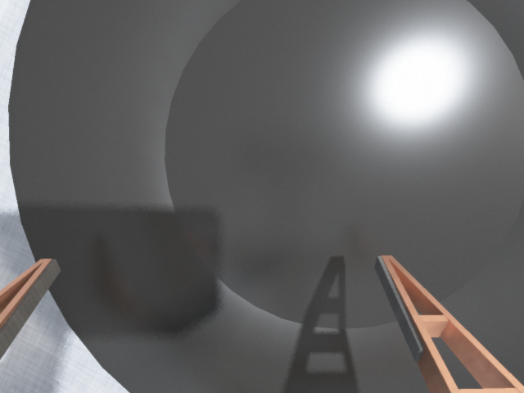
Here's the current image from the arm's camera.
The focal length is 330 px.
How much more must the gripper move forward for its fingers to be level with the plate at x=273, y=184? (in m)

0.030

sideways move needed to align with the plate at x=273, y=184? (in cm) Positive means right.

1.6

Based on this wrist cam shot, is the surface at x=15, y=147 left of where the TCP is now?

yes

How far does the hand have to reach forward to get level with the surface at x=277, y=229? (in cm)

2.3

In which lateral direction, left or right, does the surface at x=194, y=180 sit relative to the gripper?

left

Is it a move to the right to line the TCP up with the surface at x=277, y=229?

yes

